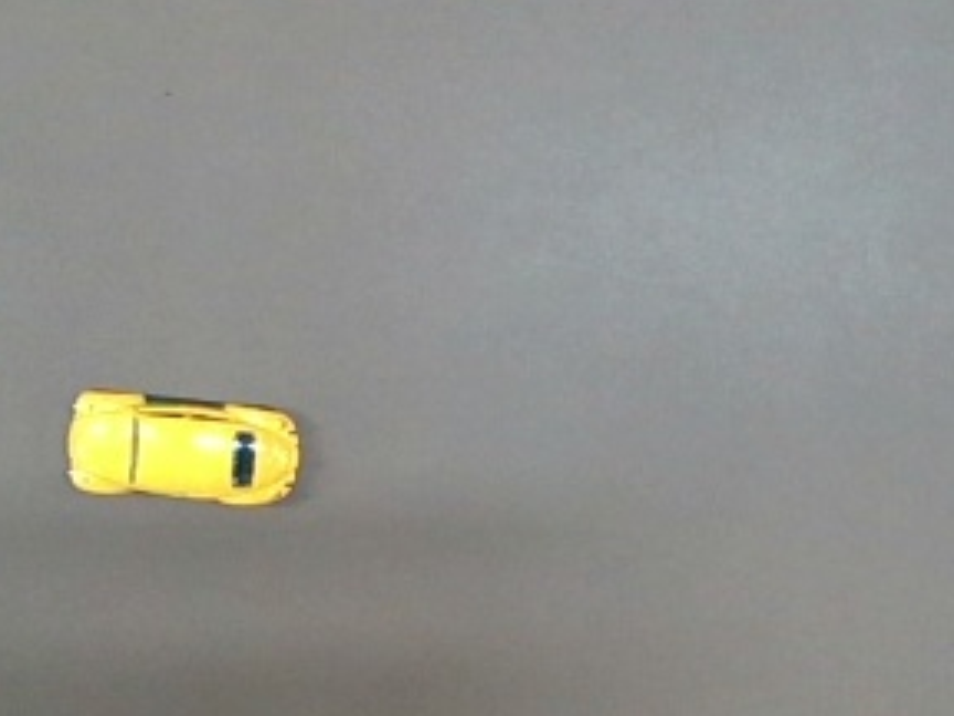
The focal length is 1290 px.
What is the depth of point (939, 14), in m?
0.592
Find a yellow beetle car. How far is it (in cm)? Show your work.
Position in the image: (150, 445)
Opposite edges: (67, 438), (298, 458)
Span in pixels = √((298 − 67)² + (458 − 438)²) = 232 px
Real span ≈ 10.4 cm
Distance from the camera = focal length × real span ÷ span in pixels = 1290 × 10.4 ÷ 232 = 57.8 cm
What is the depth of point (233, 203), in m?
0.600
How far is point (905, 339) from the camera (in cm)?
60.4
